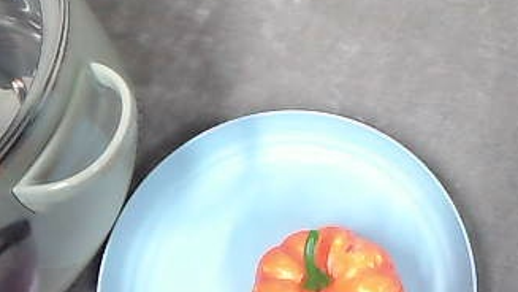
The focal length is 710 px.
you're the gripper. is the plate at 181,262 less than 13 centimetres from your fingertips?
No
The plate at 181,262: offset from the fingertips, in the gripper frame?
Left by 6.1 centimetres, then down by 16.2 centimetres, then forward by 23.3 centimetres
